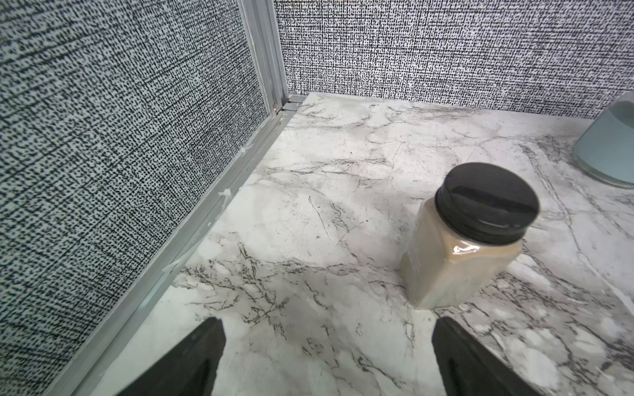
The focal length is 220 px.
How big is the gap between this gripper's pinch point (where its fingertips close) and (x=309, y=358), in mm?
85

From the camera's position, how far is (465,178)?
116 mm

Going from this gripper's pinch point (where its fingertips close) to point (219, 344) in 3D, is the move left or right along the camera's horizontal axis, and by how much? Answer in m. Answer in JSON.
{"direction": "left", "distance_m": 0.048}

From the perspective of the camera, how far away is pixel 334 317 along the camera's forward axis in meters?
0.175

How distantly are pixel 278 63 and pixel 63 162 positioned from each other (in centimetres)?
33.2

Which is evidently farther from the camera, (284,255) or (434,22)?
(434,22)

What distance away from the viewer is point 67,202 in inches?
7.53

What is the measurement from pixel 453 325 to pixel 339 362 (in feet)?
0.342

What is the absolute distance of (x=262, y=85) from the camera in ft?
1.367

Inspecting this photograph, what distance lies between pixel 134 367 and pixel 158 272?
0.098 metres

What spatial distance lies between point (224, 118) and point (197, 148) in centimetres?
6.7

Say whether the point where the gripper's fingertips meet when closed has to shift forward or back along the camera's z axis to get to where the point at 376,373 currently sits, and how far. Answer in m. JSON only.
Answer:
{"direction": "forward", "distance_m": 0.057}

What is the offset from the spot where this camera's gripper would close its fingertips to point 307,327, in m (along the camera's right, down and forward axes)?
(-0.013, 0.041, 0.076)

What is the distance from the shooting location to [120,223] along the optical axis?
0.764 ft

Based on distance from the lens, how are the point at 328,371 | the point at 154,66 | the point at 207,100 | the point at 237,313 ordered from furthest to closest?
the point at 207,100 > the point at 154,66 > the point at 237,313 > the point at 328,371

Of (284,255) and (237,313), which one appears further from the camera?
(284,255)

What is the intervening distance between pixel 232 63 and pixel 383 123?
24.9 cm

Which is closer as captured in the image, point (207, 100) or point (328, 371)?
point (328, 371)

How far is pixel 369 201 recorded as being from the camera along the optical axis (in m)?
0.245

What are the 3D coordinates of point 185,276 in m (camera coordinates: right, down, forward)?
(-0.128, 0.064, 0.203)

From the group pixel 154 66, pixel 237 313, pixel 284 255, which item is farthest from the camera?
pixel 154 66

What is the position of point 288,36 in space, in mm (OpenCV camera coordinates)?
(-63, -272, 389)

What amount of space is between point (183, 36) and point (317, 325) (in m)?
0.332

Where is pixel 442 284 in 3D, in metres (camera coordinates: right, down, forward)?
(0.073, 0.048, 0.137)

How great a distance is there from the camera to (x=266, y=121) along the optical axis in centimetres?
41.9

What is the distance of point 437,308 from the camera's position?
172 mm

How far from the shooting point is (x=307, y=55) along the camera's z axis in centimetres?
40.0
